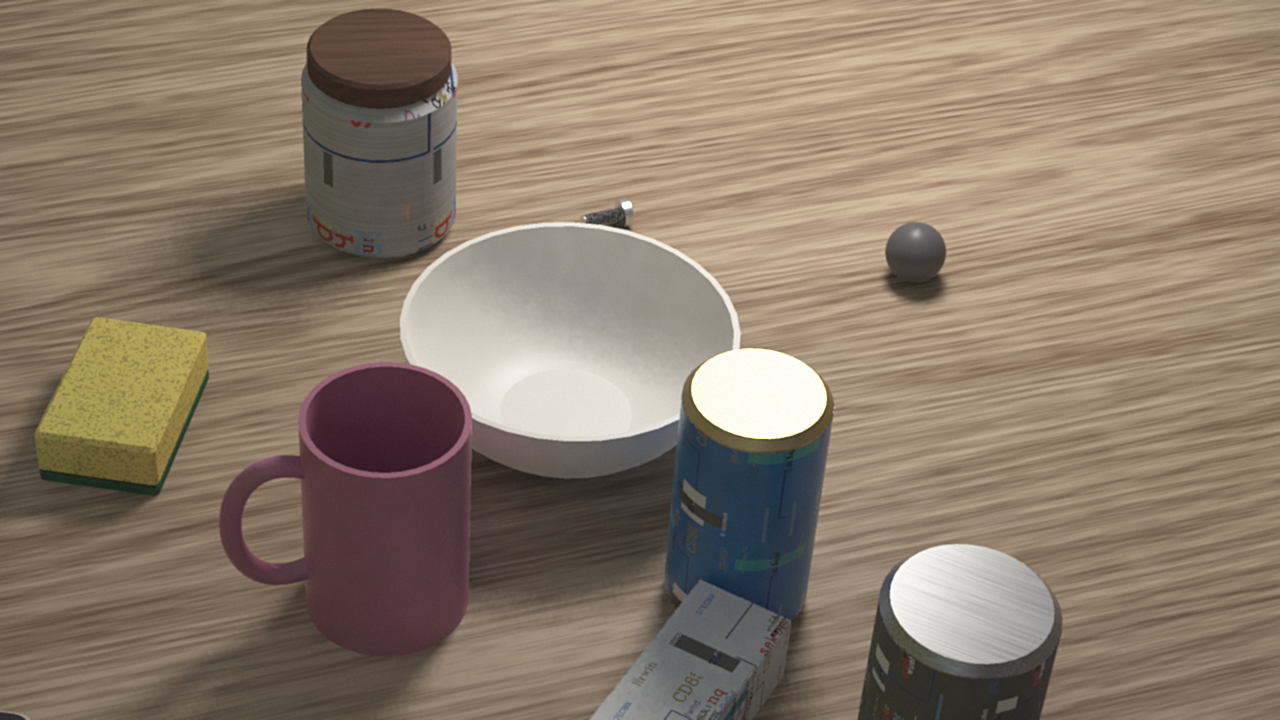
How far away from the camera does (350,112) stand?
4.047 ft

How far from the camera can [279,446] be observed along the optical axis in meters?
1.182

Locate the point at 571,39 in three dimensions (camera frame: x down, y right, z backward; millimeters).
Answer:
(-194, -41, -1469)

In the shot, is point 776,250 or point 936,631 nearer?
point 936,631

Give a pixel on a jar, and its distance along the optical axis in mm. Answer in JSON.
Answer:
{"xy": [379, 133], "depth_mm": 1237}

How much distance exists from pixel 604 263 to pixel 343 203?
0.144 metres

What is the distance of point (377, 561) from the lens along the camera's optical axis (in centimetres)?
104.3

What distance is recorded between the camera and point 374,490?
101.6 cm

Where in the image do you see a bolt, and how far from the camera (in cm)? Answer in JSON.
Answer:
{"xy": [612, 215], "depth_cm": 132.1}

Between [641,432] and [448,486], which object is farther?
[641,432]

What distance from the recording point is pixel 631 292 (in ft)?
4.060

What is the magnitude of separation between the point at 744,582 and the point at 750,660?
0.147ft

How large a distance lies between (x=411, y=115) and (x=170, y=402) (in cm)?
19.7

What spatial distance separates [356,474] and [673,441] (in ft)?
0.608

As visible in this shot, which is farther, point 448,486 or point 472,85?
point 472,85

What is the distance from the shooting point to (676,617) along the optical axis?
105.9 centimetres

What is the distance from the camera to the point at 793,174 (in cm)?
137.7

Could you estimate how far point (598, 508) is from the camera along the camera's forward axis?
1162 mm

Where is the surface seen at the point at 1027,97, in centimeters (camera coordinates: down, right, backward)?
(-15.7, 23.1, -145.1)
